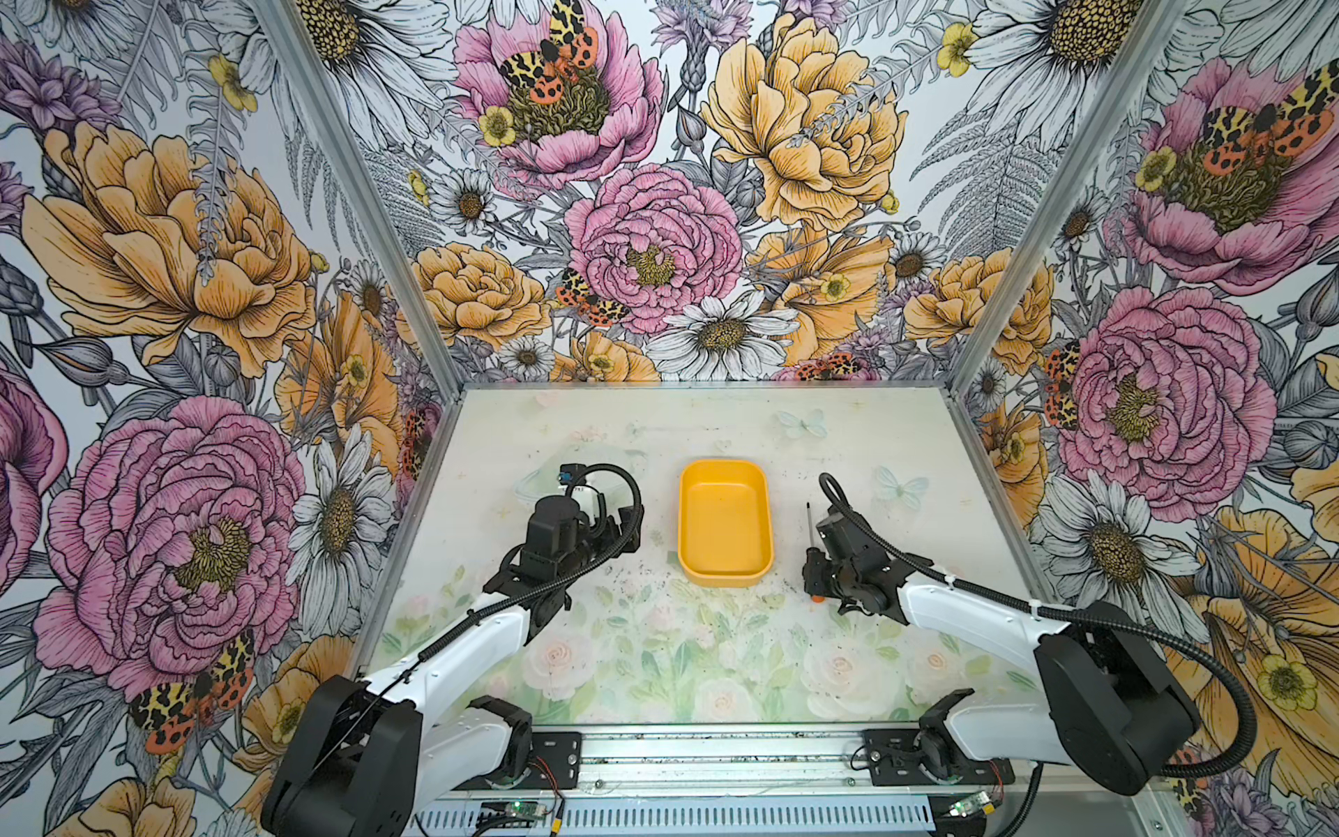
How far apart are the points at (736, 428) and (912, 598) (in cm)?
60.0
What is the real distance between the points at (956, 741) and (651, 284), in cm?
89.6
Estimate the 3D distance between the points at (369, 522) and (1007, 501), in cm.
124.2
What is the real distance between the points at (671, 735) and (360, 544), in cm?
61.8
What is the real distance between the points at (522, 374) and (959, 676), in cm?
106.0
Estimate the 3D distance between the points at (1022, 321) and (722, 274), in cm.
60.4
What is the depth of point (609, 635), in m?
0.873
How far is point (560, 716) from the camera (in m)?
0.795
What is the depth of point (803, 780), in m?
0.744
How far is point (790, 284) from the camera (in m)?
1.076
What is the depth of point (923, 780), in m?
0.736
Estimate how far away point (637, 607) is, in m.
0.903
